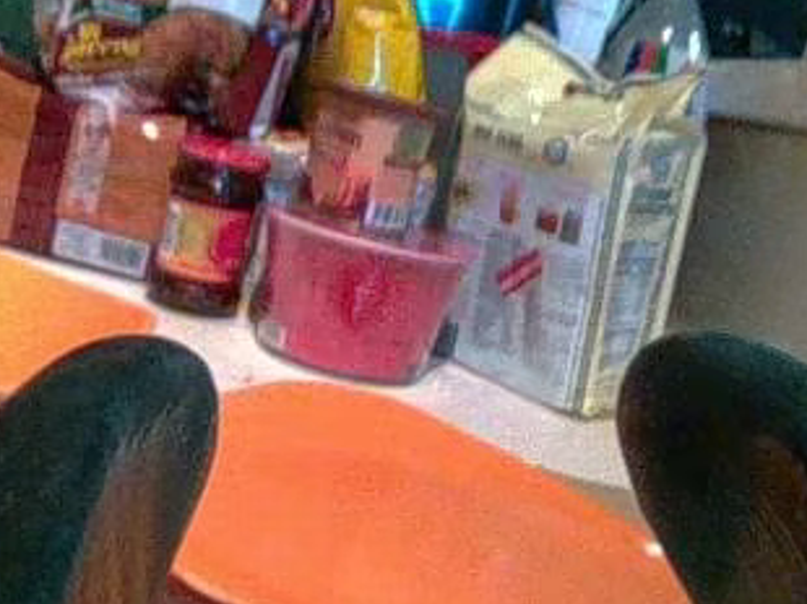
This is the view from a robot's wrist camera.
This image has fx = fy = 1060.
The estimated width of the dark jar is 5.2 centimeters.
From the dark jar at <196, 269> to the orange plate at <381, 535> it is 29.4 centimeters.
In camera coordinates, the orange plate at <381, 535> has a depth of 38.3 centimeters.
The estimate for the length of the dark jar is 10.6 centimeters.
